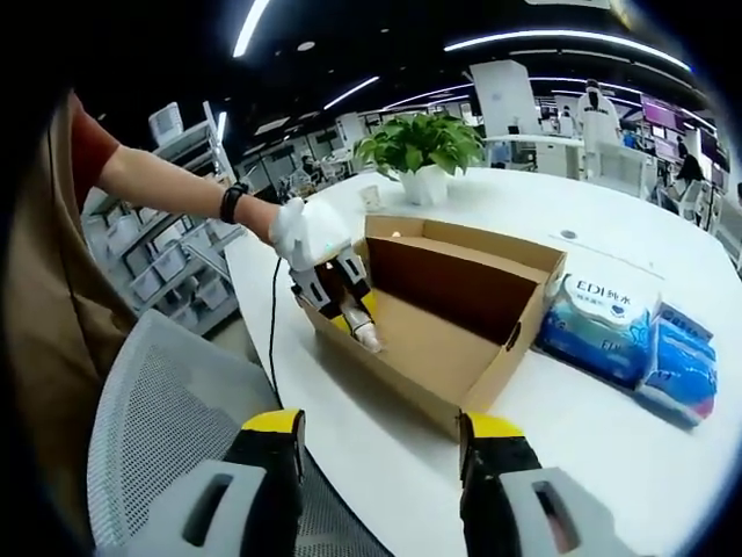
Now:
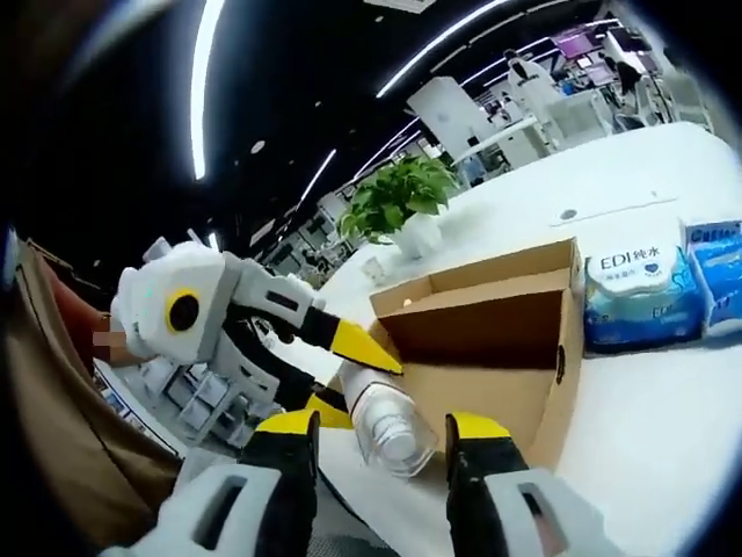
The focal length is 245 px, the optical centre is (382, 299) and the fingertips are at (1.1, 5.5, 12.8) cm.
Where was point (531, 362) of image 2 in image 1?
[483, 331]
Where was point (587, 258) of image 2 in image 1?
[568, 274]
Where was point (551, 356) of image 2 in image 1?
[505, 330]
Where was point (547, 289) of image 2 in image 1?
[525, 276]
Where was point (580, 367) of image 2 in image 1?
[524, 354]
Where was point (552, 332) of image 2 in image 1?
[513, 313]
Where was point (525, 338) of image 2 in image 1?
[488, 307]
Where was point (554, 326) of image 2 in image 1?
[518, 309]
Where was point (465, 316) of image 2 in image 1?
[444, 265]
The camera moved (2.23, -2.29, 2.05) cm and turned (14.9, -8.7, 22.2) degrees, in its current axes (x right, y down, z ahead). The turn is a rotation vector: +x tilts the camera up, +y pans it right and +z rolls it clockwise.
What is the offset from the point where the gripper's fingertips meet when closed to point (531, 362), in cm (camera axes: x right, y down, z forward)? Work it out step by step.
In image 1: (483, 331)
Lens distortion: too large to triangulate
Depth by eye ≈ 23.2 cm
Right of the camera ≈ 16.8 cm
Down from the camera ≈ 7.1 cm
From the fingertips = (right, down, depth) - fingertips = (16.8, 7.1, 23.2) - (1.1, 5.5, 12.8) = (15.7, 1.6, 10.4) cm
Between the fingers? no
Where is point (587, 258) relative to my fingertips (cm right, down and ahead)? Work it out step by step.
In image 1: (568, 274)
Lens distortion: too large to triangulate
Depth by eye ≈ 20.1 cm
Right of the camera ≈ 23.0 cm
Down from the camera ≈ -4.6 cm
From the fingertips = (right, down, depth) - fingertips = (23.0, -4.6, 20.1) - (1.1, 5.5, 12.8) = (21.9, -10.1, 7.3) cm
Between the fingers? no
